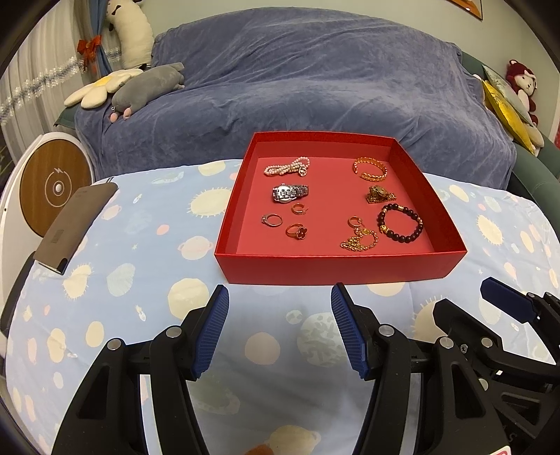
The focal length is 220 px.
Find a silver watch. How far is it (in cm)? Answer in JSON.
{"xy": [289, 193], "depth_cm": 27.7}
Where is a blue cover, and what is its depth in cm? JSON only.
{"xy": [298, 88], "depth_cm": 69.2}
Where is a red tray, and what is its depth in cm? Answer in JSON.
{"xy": [336, 268], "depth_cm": 17.6}
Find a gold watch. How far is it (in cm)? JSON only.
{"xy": [380, 194], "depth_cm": 26.4}
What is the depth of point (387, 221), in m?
0.251
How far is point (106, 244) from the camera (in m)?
0.244
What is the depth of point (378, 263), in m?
0.170
